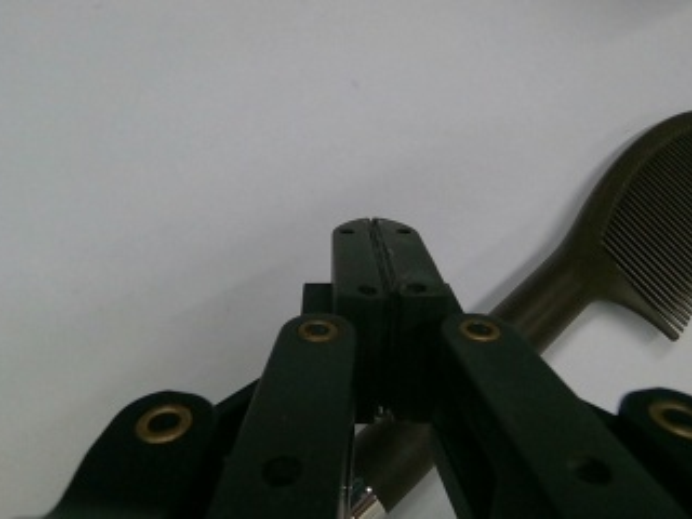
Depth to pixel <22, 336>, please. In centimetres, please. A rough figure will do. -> 14 centimetres, roughly.
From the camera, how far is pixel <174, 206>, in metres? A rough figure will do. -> Around 0.16 metres.
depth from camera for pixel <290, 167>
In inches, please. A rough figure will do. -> Looks like 7 inches.
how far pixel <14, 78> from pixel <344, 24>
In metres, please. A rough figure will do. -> approx 0.13 metres
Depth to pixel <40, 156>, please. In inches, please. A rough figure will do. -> I'd estimate 6 inches.
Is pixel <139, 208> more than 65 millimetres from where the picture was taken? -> Yes.
